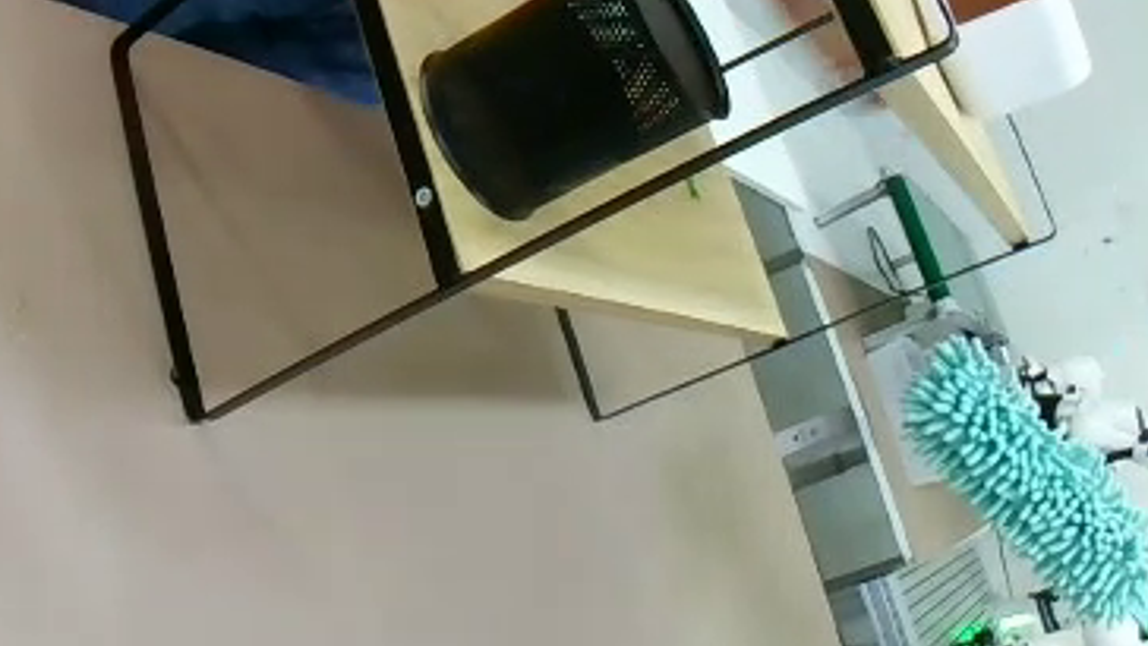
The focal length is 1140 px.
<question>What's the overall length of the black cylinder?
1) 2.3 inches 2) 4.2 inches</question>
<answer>2</answer>
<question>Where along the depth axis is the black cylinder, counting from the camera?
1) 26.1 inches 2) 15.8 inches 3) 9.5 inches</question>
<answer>2</answer>
